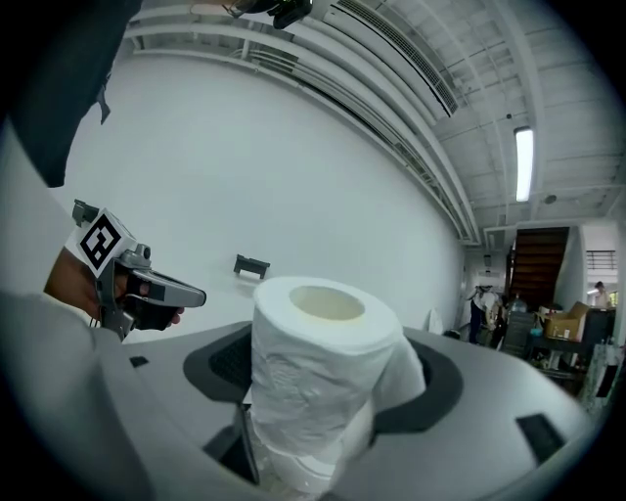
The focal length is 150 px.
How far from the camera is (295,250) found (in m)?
0.91

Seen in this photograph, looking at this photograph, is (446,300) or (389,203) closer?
(389,203)

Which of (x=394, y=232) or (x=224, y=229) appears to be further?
(x=394, y=232)

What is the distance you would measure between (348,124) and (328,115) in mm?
230

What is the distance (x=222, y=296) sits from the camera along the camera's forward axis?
0.71 m

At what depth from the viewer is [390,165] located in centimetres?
141.3

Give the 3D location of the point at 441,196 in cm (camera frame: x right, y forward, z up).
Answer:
(194.7, 178.6, 80.0)

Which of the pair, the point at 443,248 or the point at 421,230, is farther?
the point at 443,248

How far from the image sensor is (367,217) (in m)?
1.20

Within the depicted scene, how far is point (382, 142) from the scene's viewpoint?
122.1 centimetres

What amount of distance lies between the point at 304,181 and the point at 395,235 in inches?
41.09

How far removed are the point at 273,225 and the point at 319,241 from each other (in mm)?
319

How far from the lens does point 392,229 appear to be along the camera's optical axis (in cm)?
136.5

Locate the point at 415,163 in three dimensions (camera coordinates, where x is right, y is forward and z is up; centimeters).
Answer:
(123.8, 147.0, 104.3)

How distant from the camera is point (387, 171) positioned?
4.516 feet

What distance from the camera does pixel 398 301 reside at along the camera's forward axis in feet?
4.65

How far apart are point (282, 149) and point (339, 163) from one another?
47.1cm
